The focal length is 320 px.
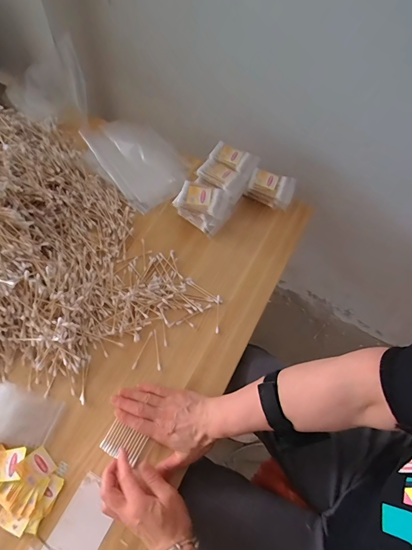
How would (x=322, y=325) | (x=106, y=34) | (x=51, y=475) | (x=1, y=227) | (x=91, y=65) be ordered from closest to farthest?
(x=51, y=475) → (x=1, y=227) → (x=106, y=34) → (x=91, y=65) → (x=322, y=325)

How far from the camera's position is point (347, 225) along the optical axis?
670mm

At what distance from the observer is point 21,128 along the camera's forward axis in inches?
24.59

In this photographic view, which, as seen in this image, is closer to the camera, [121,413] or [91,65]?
[121,413]

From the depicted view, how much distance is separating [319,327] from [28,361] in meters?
0.766

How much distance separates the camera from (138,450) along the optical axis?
0.429 meters

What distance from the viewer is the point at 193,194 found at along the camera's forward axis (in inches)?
23.06

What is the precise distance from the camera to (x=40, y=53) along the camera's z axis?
735 millimetres

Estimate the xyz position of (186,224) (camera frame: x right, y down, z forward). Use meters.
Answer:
(-0.037, -0.093, 0.626)

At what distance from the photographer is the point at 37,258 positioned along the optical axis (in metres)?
0.513

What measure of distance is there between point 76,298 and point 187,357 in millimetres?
202

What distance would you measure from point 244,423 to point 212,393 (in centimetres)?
9.7

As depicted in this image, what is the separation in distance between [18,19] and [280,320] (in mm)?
940

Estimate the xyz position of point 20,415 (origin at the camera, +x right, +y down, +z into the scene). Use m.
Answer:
(-0.261, 0.198, 0.428)

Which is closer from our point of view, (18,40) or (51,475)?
(51,475)

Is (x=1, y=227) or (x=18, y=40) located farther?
(x=18, y=40)

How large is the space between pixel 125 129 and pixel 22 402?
54.7 cm

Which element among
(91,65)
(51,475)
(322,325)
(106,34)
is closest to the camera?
(51,475)

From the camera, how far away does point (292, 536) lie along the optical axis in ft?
1.262

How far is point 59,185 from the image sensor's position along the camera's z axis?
0.616m

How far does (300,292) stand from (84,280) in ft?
2.129

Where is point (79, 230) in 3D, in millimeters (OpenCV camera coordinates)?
(-234, -80, 595)

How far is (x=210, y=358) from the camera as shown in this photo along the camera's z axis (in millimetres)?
508
